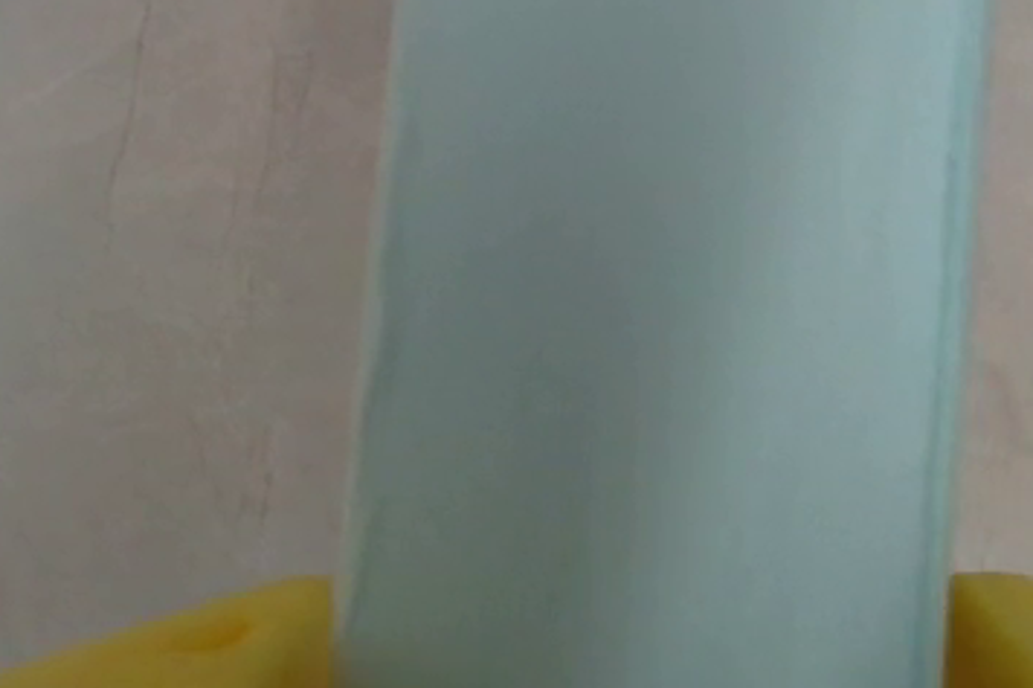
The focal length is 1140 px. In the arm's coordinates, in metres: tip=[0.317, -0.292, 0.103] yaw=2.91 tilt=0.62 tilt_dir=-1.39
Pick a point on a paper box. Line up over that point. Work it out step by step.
Paper box: at (665, 233)
Going straight down, the gripper lands at: (646, 638)
Error right in the picture ~ 0.007 m
Error up in the picture ~ 0.031 m
Picture right, in the arm's axes = (cos(yaw), sin(yaw)) = (cos(2.91), sin(2.91)) = (-0.973, 0.230)
Picture up, in the arm's axes = (-sin(yaw), cos(yaw)) = (-0.230, -0.973)
Move = error right * picture right + error up * picture up = 0.007 * (-0.973, 0.230) + 0.031 * (-0.230, -0.973) = (-0.014, -0.029) m
New position = tip + move = (0.317, -0.292) + (-0.014, -0.029) = (0.303, -0.321) m
Length of the move = sqrt((-0.014)**2 + (-0.029)**2) = 0.032 m
Lined up before the move (within 0.02 m)? 0.032 >= 0.02, so no
